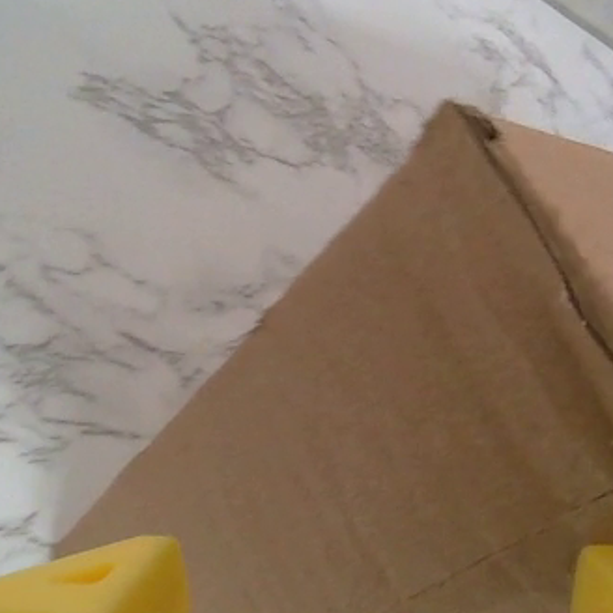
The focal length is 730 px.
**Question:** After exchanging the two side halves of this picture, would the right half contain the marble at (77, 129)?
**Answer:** yes

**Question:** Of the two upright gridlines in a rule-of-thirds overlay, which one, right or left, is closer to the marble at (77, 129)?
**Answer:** left

